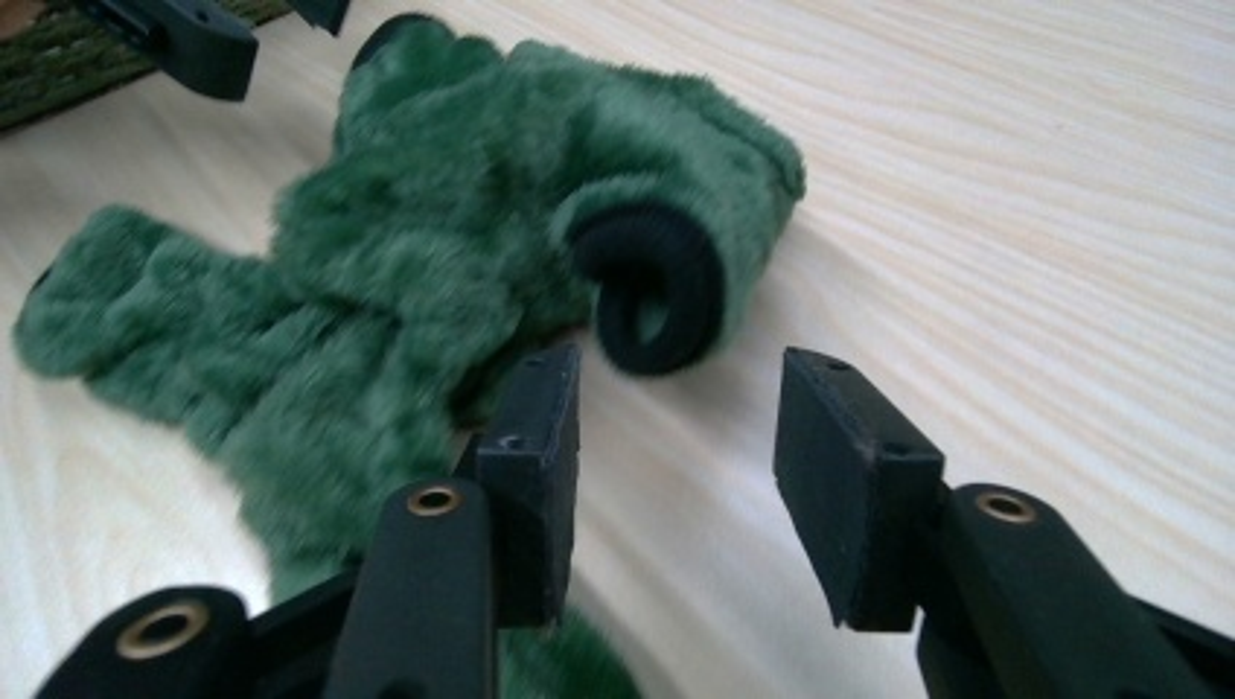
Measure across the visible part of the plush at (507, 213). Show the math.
True size ~ 18.6 cm
Edge pixels: (182, 428), (708, 82)
Size in pixels = sqrt((708 - 182)**2 + (428 - 82)**2) = 630 px
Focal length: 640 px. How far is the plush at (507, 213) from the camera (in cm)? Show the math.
Depth = focal length * true size / size in pixels = 640 * 18.6 / 630 = 18.9 cm
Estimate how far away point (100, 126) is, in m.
0.29
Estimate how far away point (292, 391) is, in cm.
16.2
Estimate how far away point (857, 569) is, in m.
0.07
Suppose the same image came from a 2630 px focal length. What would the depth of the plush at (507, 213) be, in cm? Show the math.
Depth = focal length * true size / size in pixels = 2630 * 18.6 / 630 = 77.6 cm
